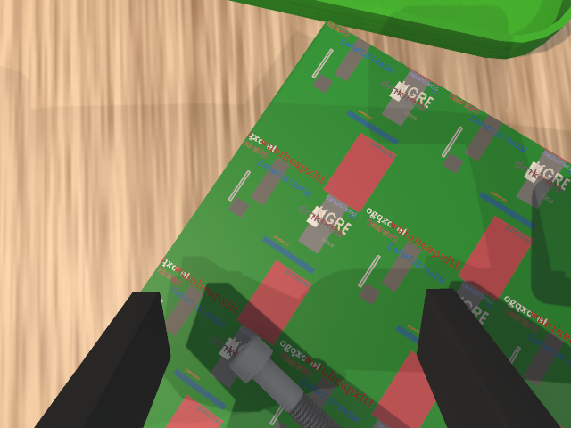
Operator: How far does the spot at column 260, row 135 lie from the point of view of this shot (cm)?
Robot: 13.2 centimetres or so.
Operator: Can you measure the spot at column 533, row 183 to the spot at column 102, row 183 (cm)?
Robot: Around 15.5 centimetres, point to point.
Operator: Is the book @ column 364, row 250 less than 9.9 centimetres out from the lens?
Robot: no
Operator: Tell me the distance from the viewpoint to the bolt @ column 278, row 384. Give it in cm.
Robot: 11.3 centimetres.
